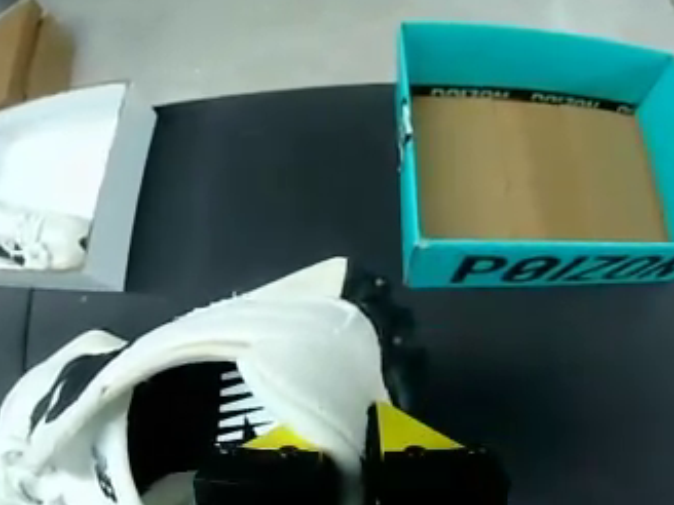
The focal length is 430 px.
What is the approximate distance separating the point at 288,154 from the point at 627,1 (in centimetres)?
226.4

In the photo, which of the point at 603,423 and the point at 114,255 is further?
the point at 114,255

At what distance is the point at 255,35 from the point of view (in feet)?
5.56

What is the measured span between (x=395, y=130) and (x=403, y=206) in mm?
160

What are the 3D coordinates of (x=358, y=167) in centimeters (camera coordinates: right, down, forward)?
(2.9, -11.6, 58.2)

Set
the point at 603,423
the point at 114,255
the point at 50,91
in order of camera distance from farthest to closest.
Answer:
1. the point at 50,91
2. the point at 114,255
3. the point at 603,423

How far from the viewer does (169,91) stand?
1.65 meters

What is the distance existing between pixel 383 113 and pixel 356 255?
0.22 metres

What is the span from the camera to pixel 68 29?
1927mm

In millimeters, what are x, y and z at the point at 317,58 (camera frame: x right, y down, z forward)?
(-83, -774, 1617)

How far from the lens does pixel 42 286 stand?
1.835 feet

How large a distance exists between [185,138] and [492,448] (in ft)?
1.99

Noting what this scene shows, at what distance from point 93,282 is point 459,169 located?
1.677 ft

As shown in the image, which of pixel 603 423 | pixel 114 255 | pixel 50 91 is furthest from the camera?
pixel 50 91

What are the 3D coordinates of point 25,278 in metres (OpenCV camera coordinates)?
(-0.455, 0.038, 0.516)

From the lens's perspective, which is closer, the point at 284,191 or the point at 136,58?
the point at 284,191

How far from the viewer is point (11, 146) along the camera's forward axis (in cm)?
66.0

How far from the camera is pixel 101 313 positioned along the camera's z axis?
554 millimetres

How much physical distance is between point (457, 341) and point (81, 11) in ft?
8.89

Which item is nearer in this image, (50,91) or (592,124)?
(592,124)

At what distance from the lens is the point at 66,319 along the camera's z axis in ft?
1.82

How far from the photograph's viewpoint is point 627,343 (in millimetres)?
473

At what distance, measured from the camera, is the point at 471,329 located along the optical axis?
503mm
